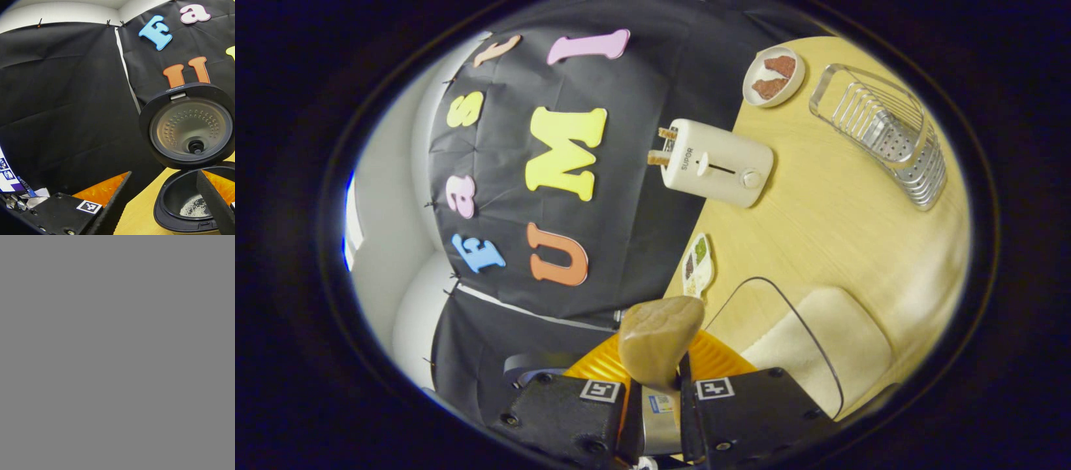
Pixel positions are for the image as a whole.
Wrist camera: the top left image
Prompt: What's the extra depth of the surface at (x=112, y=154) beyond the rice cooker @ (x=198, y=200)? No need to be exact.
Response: 708 millimeters.

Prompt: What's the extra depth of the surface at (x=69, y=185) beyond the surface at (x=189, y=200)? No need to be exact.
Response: 527 millimeters.

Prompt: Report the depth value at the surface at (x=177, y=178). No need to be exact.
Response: 288 millimeters.

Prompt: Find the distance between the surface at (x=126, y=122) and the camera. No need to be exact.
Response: 1032 millimeters.

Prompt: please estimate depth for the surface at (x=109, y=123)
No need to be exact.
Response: 980 millimeters.

